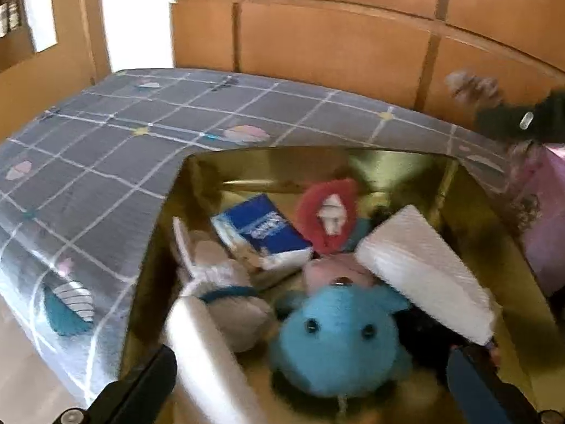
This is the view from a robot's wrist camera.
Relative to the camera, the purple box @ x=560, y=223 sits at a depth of 20.8 cm.
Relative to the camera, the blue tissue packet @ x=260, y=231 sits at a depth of 26.6 cm.
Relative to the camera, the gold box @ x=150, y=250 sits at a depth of 22.3 cm.
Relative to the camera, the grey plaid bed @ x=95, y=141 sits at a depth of 42.8 cm.
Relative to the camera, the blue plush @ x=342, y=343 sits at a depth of 18.0 cm.
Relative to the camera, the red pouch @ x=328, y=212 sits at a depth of 24.6 cm.
